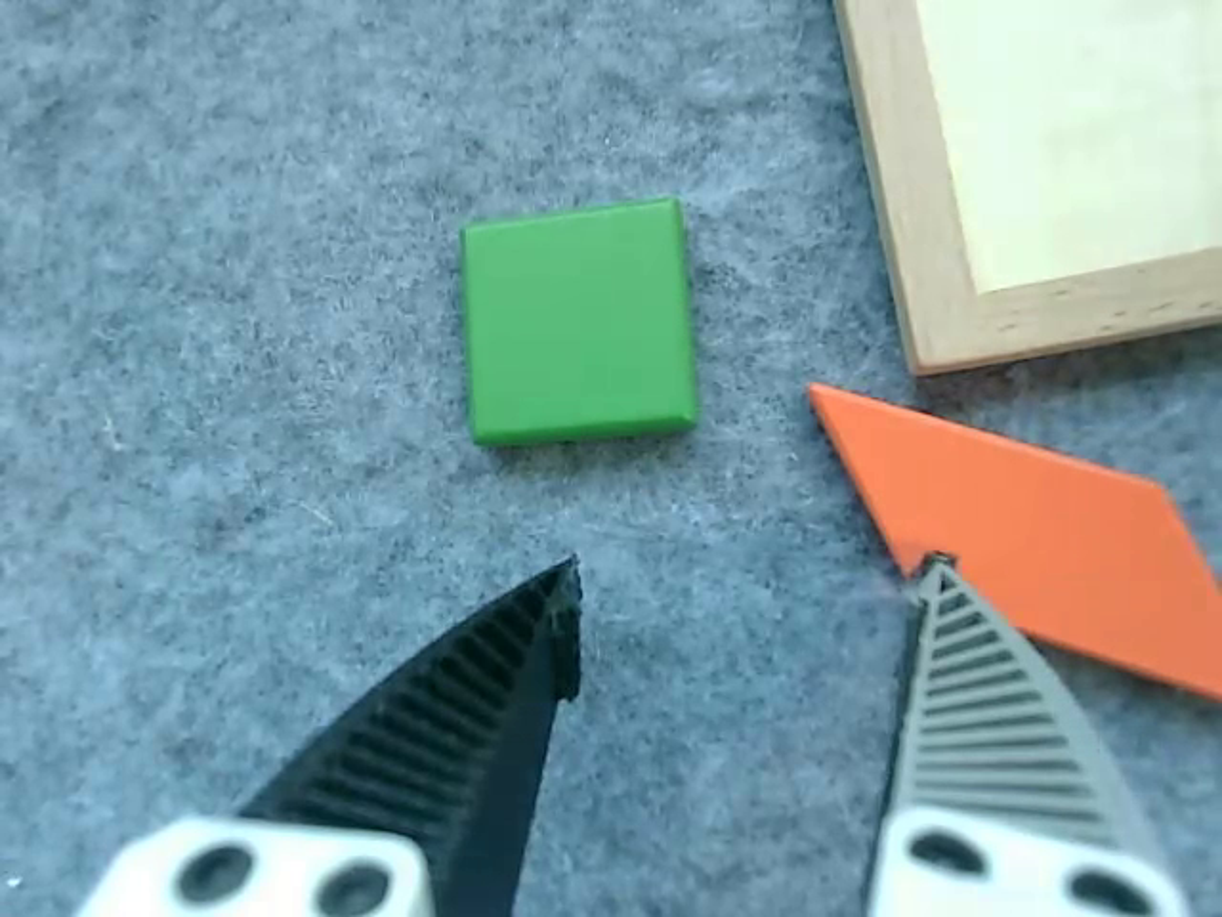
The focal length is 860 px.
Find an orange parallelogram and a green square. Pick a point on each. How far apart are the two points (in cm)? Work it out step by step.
Orange parallelogram: at (1032, 537), depth ≈ 11.7 cm
Green square: at (577, 321), depth ≈ 12.9 cm
Difference in the image plane ≈ 6.9 cm
Depth difference = 12.9 - 11.7 = 1.2 cm
Distance = √(difference in the image plane² + depth difference²) = √(6.9² + 1.2²) = 7.0 cm
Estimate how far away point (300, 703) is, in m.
0.139
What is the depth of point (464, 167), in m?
0.143
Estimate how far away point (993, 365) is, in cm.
12.9
